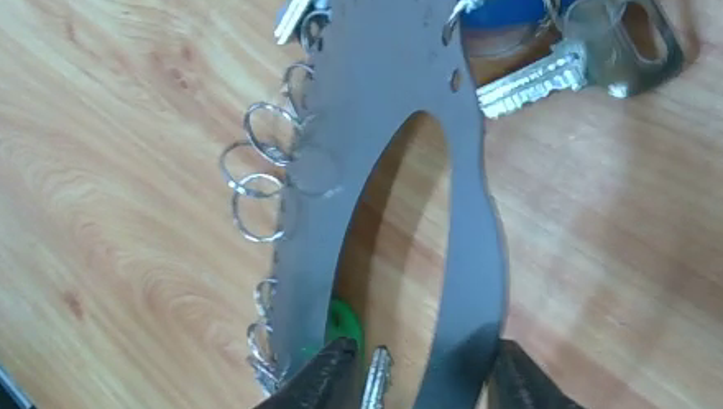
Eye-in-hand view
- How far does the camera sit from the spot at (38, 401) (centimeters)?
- 44.1 cm
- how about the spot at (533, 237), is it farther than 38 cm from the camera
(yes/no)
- no
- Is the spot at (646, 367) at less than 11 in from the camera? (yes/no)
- yes
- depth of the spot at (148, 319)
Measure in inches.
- 12.7 in
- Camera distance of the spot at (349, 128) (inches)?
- 7.6 in
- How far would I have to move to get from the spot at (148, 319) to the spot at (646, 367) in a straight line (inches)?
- 9.0 in
